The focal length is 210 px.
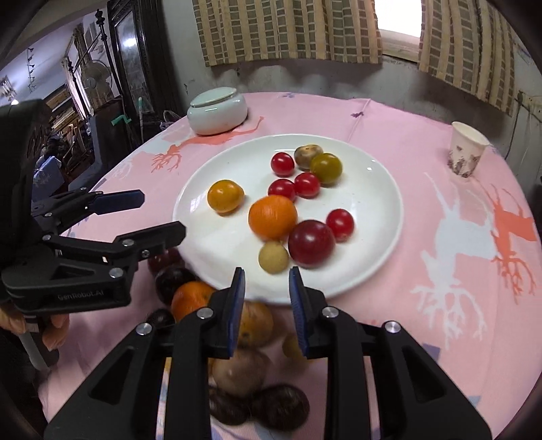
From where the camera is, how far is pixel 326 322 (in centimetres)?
7.3

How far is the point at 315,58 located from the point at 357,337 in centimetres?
86.3

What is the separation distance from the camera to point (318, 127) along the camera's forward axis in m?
0.360

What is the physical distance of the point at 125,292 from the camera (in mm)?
74

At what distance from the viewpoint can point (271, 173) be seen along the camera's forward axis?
28.5cm

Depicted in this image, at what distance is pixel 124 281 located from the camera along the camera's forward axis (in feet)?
0.245

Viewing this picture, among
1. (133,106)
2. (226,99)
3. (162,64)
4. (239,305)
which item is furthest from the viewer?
(133,106)

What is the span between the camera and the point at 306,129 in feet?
1.181

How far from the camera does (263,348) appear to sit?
0.486 feet

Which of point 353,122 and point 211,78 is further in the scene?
point 211,78

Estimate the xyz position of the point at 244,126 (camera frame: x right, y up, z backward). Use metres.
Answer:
(-0.051, 0.207, -0.418)

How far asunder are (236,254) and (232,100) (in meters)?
0.344

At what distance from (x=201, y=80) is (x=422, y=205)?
1.411 metres

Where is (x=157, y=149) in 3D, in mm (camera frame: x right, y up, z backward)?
(-255, 164, -411)

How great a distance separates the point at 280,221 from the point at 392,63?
0.922 metres

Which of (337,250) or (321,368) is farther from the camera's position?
(337,250)

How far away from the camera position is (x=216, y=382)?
11.3 centimetres

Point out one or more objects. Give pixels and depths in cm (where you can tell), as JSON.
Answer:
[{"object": "pale lidded ceramic jar", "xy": [217, 110], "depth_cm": 37.5}, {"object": "small tan fruit", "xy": [273, 257], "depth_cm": 17.0}, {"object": "dark red plum", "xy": [312, 242], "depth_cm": 16.3}, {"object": "paper cup", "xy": [467, 149]}, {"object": "white plate", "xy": [210, 244], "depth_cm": 21.7}]
